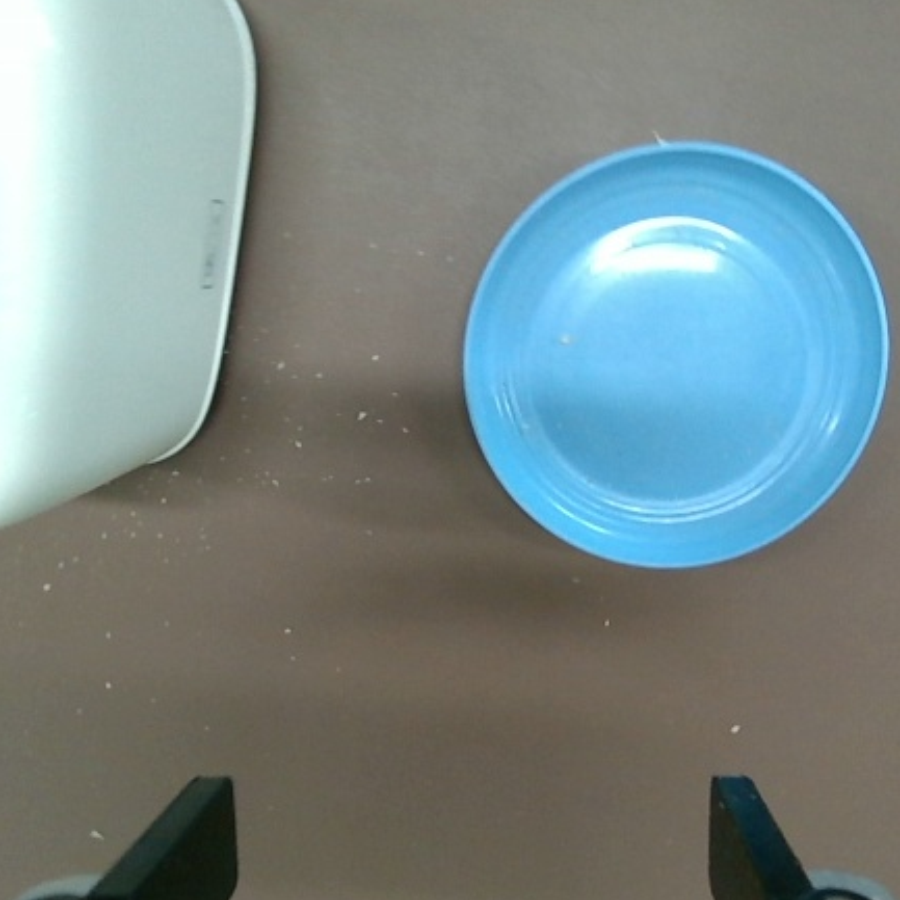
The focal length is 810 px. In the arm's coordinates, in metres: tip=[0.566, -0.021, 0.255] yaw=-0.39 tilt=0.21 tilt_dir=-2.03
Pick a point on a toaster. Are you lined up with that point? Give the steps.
Toaster: pixel (55, 127)
Where the gripper would land: (511, 475)
Offset right in the image ≈ -0.124 m
Offset up in the image ≈ 0.143 m
Image right, in the arm's axes = (cos(yaw), sin(yaw)) = (cos(-0.39), sin(-0.39)) = (0.925, -0.380)
Image up, in the arm's axes = (-sin(yaw), cos(yaw)) = (0.380, 0.925)
Move = offset right × image right + offset up × image up = -0.124 × (0.925, -0.380) + 0.143 × (0.380, 0.925) = (-0.060, 0.179) m
New position = tip + move = (0.566, -0.021) + (-0.060, 0.179) = (0.506, 0.158) m
Distance to move = √((-0.060)² + 0.179²) = 0.189 m
Lined up (within 0.02 m)? 0.189 ≥ 0.02, so no
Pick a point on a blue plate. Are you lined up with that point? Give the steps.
Blue plate: pixel (678, 335)
Where the gripper would land: (511, 475)
Offset right in the image ≈ 0.082 m
Offset up in the image ≈ 0.064 m
Image right, in the arm's axes = (cos(yaw), sin(yaw)) = (cos(-0.39), sin(-0.39)) = (0.925, -0.380)
Image up, in the arm's axes = (-sin(yaw), cos(yaw)) = (0.380, 0.925)
Move = offset right × image right + offset up × image up = 0.082 × (0.925, -0.380) + 0.064 × (0.380, 0.925) = (0.100, 0.028) m
New position = tip + move = (0.566, -0.021) + (0.100, 0.028) = (0.666, 0.007) m
Distance to move = √(0.100² + 0.028²) = 0.104 m
Lined up (within 0.02 m)? 0.104 ≥ 0.02, so no
